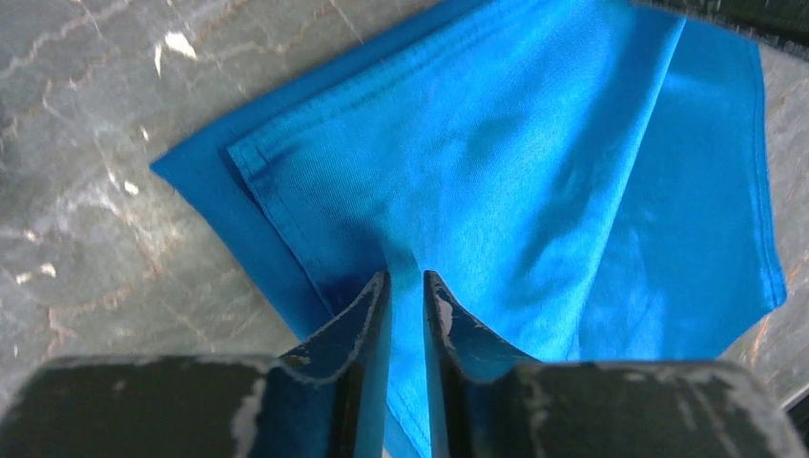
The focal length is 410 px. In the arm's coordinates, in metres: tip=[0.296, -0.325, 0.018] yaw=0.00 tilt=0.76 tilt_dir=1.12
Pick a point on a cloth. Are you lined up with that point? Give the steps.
Cloth: pixel (518, 152)
Going straight down, the gripper lands at: (402, 279)
Error right in the image ≈ 0.048 m
Error up in the image ≈ 0.046 m
Image right, in the arm's axes = (cos(yaw), sin(yaw)) = (cos(0.00), sin(0.00)) = (1.000, 0.000)
Image up, in the arm's axes = (-sin(yaw), cos(yaw)) = (0.000, 1.000)
Move = error right × image right + error up × image up = 0.048 × (1.000, 0.000) + 0.046 × (0.000, 1.000) = (0.048, 0.046) m
Goal = tip + move = (0.296, -0.325) + (0.048, 0.046) = (0.344, -0.279) m
Distance to move = √(0.048² + 0.046²) = 0.066 m
Lined up (within 0.02 m)? 0.066 ≥ 0.02, so no
